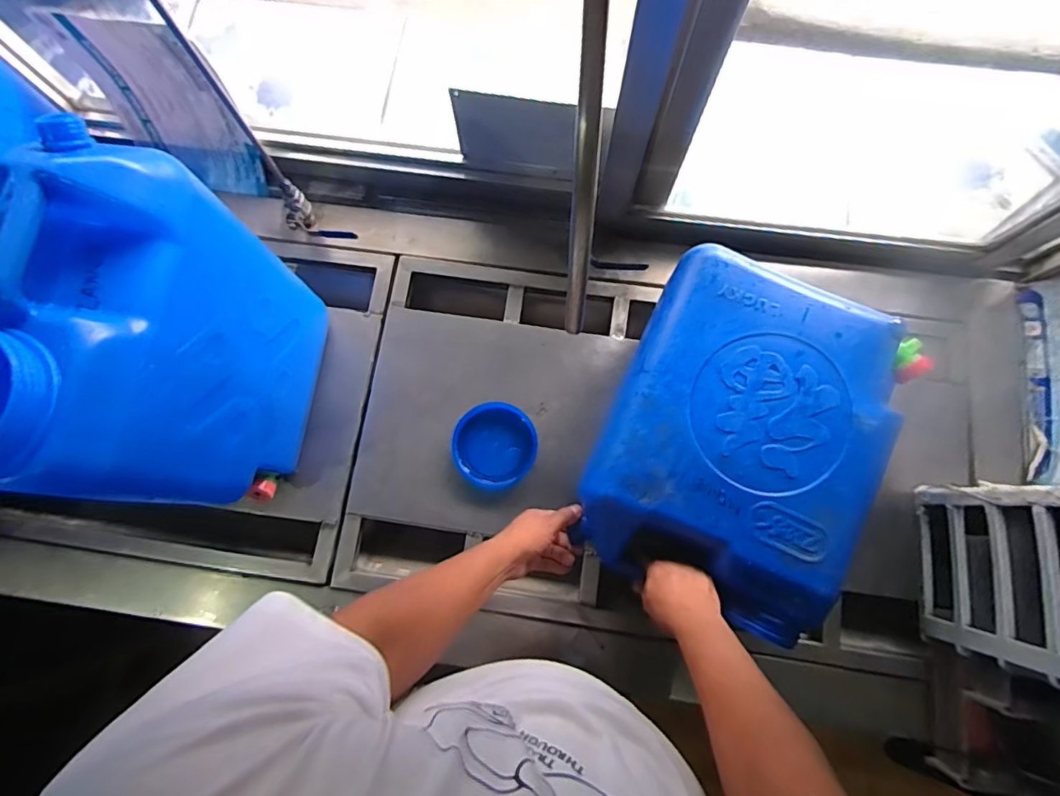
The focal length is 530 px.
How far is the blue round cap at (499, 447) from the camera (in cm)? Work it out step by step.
Opposite edges: (494, 401), (494, 493)
Physical size ≈ 13.8 cm
Size in pixels = 493 - 401 = 92 px
Depth = focal length * physical size / size in pixels = 530 * 13.8 / 92 = 79.5 cm
